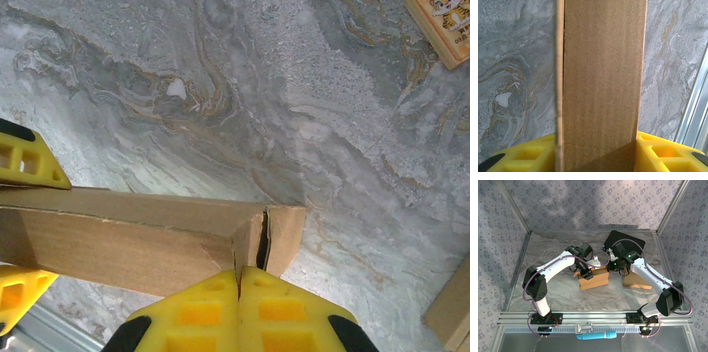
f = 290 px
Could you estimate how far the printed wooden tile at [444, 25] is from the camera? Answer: 19 centimeters
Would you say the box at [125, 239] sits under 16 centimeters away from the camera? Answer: yes
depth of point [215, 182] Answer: 27 centimeters
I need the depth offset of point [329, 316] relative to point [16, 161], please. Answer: -7 centimeters
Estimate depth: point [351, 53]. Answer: 22 centimeters
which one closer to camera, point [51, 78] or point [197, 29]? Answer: point [197, 29]
